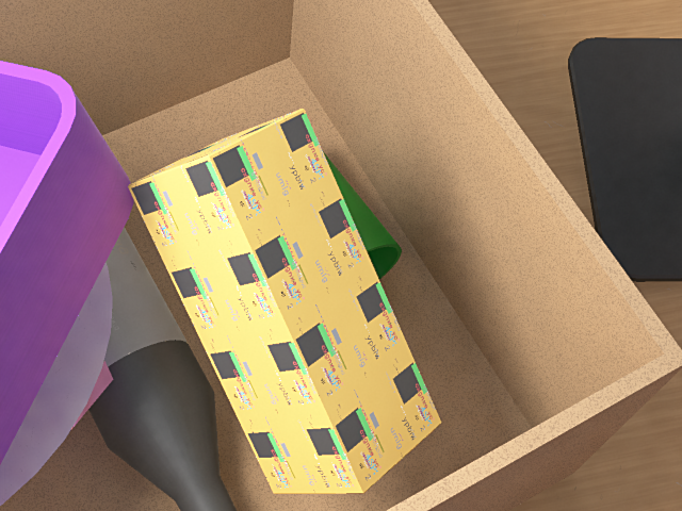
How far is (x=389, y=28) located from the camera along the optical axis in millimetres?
712

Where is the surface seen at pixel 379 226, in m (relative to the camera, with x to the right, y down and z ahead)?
(0.027, -0.020, 0.778)

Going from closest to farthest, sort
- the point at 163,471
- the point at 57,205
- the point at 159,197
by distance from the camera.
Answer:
the point at 57,205 < the point at 159,197 < the point at 163,471

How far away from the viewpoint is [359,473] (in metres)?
0.588

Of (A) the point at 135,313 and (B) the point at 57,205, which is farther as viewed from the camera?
(A) the point at 135,313

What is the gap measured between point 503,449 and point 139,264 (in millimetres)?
306

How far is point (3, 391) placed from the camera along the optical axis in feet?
1.764

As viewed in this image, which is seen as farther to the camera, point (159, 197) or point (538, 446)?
point (159, 197)

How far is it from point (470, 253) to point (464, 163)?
0.077 m

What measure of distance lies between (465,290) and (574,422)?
23.5 cm

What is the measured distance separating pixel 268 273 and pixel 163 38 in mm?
295

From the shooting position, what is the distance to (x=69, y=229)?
0.557 m

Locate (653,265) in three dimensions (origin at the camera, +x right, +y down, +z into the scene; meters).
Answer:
(0.234, 0.008, 0.844)

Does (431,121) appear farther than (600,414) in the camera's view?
Yes

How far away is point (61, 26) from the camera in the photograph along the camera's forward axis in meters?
0.729

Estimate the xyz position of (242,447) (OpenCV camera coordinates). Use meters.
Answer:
(-0.067, 0.130, 0.764)

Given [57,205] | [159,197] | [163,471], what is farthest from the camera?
[163,471]

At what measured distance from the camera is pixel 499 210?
0.683 m

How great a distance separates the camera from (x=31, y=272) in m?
0.536

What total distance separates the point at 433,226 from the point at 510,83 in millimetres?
190

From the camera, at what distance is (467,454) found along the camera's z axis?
775mm

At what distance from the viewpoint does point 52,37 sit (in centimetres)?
73.4

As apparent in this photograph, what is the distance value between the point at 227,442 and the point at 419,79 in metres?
0.274
